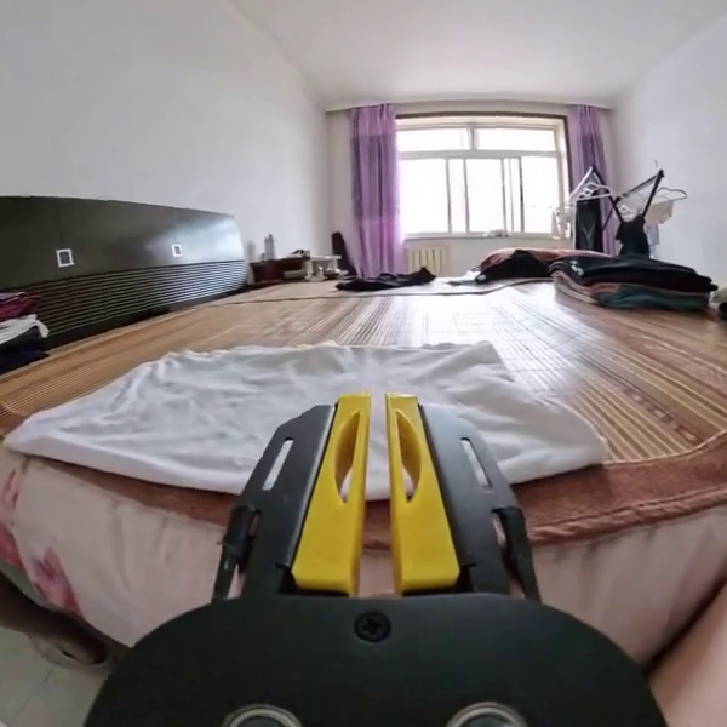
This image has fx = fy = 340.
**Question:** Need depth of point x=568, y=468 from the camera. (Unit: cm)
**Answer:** 22.3 cm

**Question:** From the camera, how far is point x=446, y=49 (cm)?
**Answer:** 279.8 cm

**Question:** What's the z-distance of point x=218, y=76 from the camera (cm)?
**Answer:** 204.9 cm

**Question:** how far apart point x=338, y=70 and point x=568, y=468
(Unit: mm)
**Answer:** 4873 mm

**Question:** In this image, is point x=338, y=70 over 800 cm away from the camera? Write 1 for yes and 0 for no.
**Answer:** 0

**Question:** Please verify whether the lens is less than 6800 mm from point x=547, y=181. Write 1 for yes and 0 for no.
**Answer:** 1

